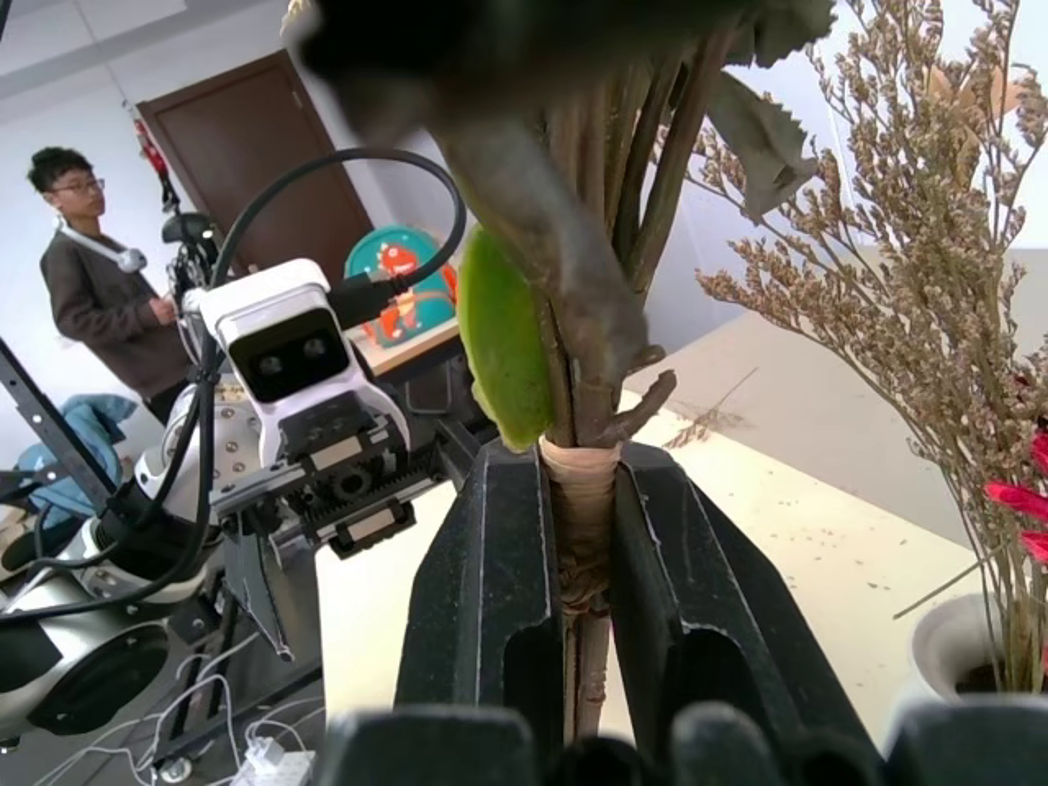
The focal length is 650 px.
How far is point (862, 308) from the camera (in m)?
0.165
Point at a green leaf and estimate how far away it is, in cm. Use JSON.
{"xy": [496, 307], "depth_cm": 7.1}
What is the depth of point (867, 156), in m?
0.151
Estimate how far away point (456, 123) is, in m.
0.054
